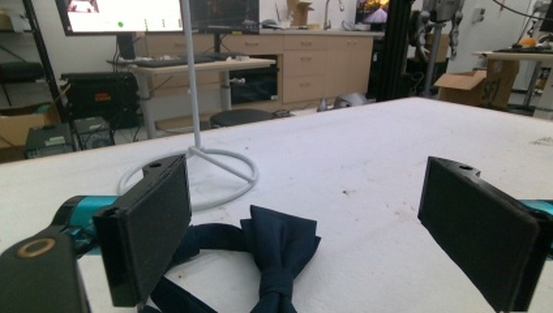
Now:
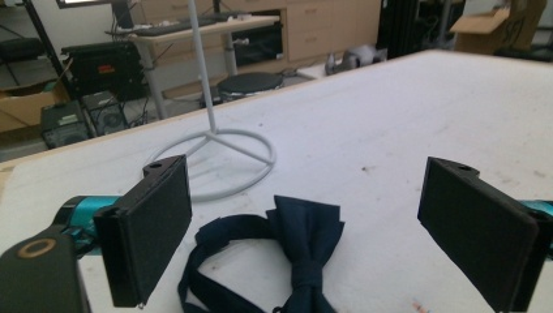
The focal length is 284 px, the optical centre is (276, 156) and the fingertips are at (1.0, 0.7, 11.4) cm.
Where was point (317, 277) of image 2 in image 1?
[287, 285]
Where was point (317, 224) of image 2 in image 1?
[292, 236]
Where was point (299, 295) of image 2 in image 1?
[266, 302]
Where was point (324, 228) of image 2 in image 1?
[298, 240]
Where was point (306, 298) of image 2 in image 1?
[273, 305]
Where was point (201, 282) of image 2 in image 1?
[164, 287]
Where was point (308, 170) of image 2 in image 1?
[289, 190]
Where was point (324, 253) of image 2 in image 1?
[296, 264]
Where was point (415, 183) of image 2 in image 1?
[394, 207]
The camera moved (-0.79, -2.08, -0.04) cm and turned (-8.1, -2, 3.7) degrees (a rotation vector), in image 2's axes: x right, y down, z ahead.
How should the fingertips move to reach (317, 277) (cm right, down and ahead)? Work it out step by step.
In image 1: (287, 285)
Lens distortion: small
Without the rotation = (287, 285) rotated by (8.1, 2, -3.7) degrees = (303, 238)
Disparity in y = 238 - 277 = -39 px
Pixels from centre = 238 - 156 = 82 px
Depth = (focal length · move down - pixels from centre · move ahead) / disparity = (284 · (-2.08) - 82 · (-0.04)) / (-39) = (-590.72 - (-3.28)) / (-39) = -587.44 / (-39) = 15.1 cm
Right of the camera = (x - centre x) · depth / focal length = (317 - 276) · 15.1 / 284 = 2.2 cm
Down from the camera = (y - centre y) · depth / focal length = (277 - 156) · 15.1 / 284 = 6.4 cm
From the fingertips = (right, down, depth) - fingertips = (2.2, 6.4, 15.1) - (1.0, 0.7, 11.4) = (1.2, 5.7, 3.7) cm
Between the fingers? no
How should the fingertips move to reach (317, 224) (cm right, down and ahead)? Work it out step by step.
In image 1: (292, 236)
Lens distortion: small
Without the rotation = (292, 236) rotated by (8.1, 2, -3.7) degrees = (305, 193)
Disparity in y = 193 - 224 = -31 px
Pixels from centre = 193 - 156 = 37 px
Depth = (focal length · move down - pixels from centre · move ahead) / disparity = (284 · (-2.08) - 37 · (-0.04)) / (-31) = (-590.72 - (-1.48)) / (-31) = -589.24 / (-31) = 19.0 cm
Right of the camera = (x - centre x) · depth / focal length = (317 - 276) · 19.0 / 284 = 2.7 cm
Down from the camera = (y - centre y) · depth / focal length = (224 - 156) · 19.0 / 284 = 4.5 cm
From the fingertips = (right, down, depth) - fingertips = (2.7, 4.5, 19.0) - (1.0, 0.7, 11.4) = (1.7, 3.8, 7.6) cm
Between the fingers? no
